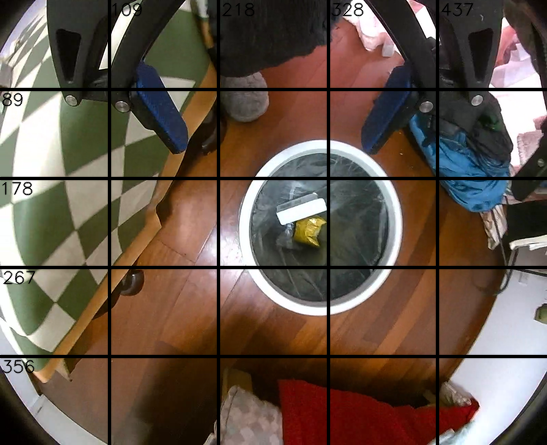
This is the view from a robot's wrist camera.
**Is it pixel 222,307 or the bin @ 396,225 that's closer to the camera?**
The bin @ 396,225 is in front.

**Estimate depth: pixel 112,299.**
Pixel 112,299 sits about 33.7 cm away.

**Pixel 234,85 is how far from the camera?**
Around 43.4 cm.

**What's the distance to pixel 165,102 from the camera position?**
Somewhere near 7.9 cm.

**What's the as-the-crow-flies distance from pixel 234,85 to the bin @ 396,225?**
About 45.5 cm.

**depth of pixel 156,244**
About 49.9 cm from the camera.

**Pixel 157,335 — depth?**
Its depth is about 50.2 cm.

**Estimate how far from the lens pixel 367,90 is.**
Pixel 367,90 sits about 57.5 cm away.

